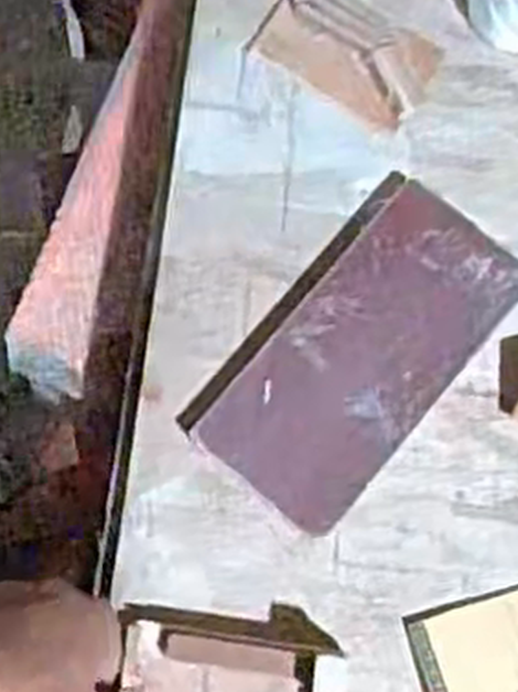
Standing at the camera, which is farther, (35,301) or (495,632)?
(35,301)

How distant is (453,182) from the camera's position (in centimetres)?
67.5

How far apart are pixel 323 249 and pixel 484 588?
20.7 cm

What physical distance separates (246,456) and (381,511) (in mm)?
81

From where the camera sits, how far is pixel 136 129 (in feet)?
2.489

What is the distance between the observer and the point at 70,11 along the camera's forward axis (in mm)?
1500

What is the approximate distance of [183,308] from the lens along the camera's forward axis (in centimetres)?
65.3

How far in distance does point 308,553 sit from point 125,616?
10.5 centimetres

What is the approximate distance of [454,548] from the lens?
0.629m

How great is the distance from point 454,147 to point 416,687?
0.305 m

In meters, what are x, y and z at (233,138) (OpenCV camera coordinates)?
(-0.015, -0.121, 0.682)

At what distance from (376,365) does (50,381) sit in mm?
222

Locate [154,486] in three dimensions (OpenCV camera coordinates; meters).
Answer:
(-0.057, 0.076, 0.626)

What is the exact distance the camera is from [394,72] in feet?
2.204

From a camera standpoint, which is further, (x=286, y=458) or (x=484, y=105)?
(x=484, y=105)

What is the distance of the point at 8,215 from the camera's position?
1.472 meters

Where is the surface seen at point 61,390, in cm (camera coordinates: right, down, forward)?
(-12.7, 2.9, 73.6)

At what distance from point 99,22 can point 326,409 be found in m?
1.010

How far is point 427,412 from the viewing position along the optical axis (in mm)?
630

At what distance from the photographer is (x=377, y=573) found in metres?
0.625
